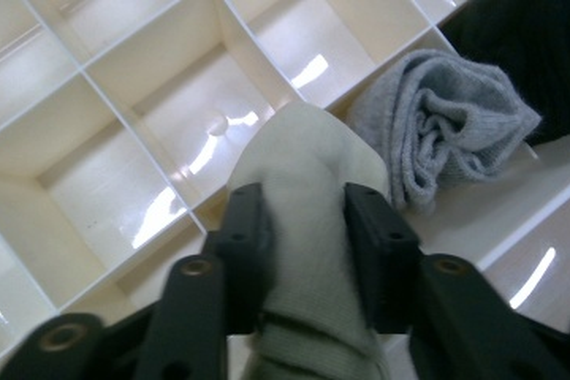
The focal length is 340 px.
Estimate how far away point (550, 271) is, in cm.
17.5
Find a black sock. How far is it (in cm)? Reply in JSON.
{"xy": [543, 48], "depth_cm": 10.9}
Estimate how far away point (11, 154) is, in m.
0.134
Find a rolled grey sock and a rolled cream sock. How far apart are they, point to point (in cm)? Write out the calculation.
Rolled grey sock: at (448, 119), depth: about 10.8 cm
Rolled cream sock: at (306, 174), depth: about 9.3 cm
Offset across the image: about 5.0 cm
Depth offset = 10.8 - 9.3 = 1.5 cm
Straight-line distance = sqrt(offset across the image^2 + depth offset^2) = sqrt(5.0^2 + 1.5^2) = 5.2 cm
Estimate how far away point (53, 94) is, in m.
0.120
